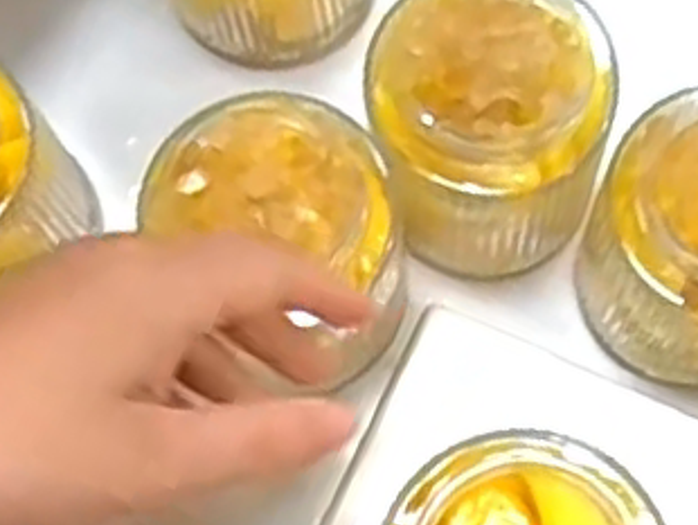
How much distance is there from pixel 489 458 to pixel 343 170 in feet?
0.373

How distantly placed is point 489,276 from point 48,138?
18.1 cm

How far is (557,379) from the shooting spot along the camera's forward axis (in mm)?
485

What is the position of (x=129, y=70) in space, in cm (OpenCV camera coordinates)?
(-9.3, -8.1, 57.0)

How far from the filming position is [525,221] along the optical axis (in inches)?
20.15

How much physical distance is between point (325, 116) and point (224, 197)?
0.186 ft

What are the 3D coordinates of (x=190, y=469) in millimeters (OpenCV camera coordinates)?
(-37, 48, 300)

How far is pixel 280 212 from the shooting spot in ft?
1.369

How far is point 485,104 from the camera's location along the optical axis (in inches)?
16.82

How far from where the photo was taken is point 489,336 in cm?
49.0

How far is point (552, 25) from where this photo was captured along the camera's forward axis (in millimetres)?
435

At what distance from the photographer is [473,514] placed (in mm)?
375

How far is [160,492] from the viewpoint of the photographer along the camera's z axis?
0.974 ft

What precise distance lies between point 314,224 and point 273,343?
61 mm

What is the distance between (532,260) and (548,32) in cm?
11.2

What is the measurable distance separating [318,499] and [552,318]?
11.9cm

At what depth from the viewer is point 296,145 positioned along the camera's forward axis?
429mm

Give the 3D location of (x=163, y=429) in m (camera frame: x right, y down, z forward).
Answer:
(-0.042, 0.038, 0.294)
